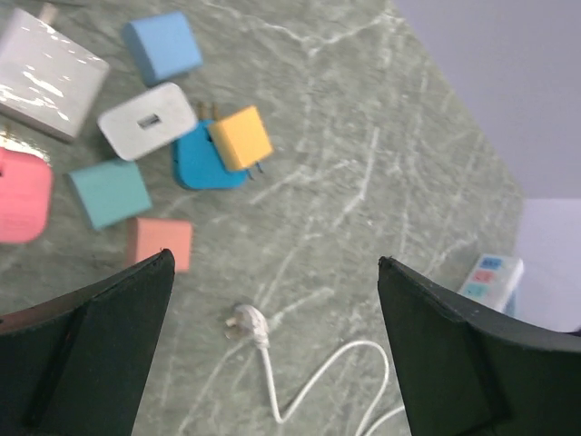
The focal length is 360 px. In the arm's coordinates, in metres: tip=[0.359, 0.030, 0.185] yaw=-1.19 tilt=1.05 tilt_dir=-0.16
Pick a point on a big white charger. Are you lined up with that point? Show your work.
Big white charger: at (45, 74)
Spot straight below the gripper: (149, 237)
Error right in the picture ≈ -0.063 m
Error up in the picture ≈ 0.101 m
Picture right, in the arm's axes = (cos(yaw), sin(yaw)) = (cos(-1.19), sin(-1.19)) = (0.372, -0.928)
Picture up, in the arm's axes = (-sin(yaw), cos(yaw)) = (0.928, 0.372)
Move = error right * picture right + error up * picture up = -0.063 * (0.372, -0.928) + 0.101 * (0.928, 0.372) = (0.070, 0.096) m
New position = tip + move = (0.359, 0.030) + (0.070, 0.096) = (0.429, 0.126) m
Distance to move = sqrt(0.070^2 + 0.096^2) = 0.119 m
Lined up (within 0.02 m)? 0.119 >= 0.02, so no
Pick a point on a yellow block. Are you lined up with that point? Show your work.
Yellow block: at (241, 136)
Spot straight below the gripper: (149, 237)
Error right in the picture ≈ 0.067 m
Error up in the picture ≈ 0.079 m
Picture right, in the arm's axes = (cos(yaw), sin(yaw)) = (cos(-1.19), sin(-1.19)) = (0.372, -0.928)
Picture up, in the arm's axes = (-sin(yaw), cos(yaw)) = (0.928, 0.372)
Move = error right * picture right + error up * picture up = 0.067 * (0.372, -0.928) + 0.079 * (0.928, 0.372) = (0.098, -0.033) m
New position = tip + move = (0.359, 0.030) + (0.098, -0.033) = (0.457, -0.003) m
Distance to move = sqrt(0.098^2 + (-0.033)^2) = 0.103 m
Lined up (within 0.02 m)? 0.103 >= 0.02, so no
